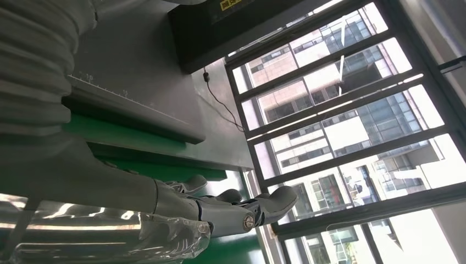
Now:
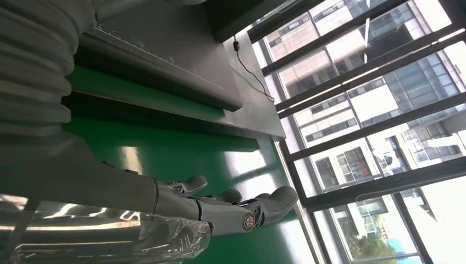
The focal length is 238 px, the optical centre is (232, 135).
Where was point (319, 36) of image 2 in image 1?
[298, 67]
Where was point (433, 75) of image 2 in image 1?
[399, 111]
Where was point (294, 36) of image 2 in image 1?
[276, 64]
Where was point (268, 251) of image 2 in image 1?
out of view
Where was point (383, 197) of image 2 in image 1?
[354, 226]
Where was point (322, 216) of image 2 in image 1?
[294, 243]
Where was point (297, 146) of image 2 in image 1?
[272, 171]
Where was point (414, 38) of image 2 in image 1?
[382, 76]
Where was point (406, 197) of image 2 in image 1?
[375, 225]
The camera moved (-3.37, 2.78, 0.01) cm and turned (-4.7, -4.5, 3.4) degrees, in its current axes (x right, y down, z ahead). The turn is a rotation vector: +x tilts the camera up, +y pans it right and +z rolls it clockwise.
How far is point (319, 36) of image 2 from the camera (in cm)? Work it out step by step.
Match in image 1: (298, 67)
Lens distortion: small
Corrected for the turn = (298, 67) rotated by (4.7, 4.5, -3.4) degrees = (316, 39)
Shift in x = 316 - 319 = -3 px, too small to triangulate
Depth ≈ 234.1 cm
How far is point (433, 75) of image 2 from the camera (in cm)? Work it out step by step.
Match in image 1: (399, 111)
Lens distortion: small
Corrected for the turn = (399, 111) rotated by (4.7, 4.5, -3.4) degrees = (429, 78)
Shift in x = 429 - 433 = -4 px, too small to triangulate
Depth ≈ 186.9 cm
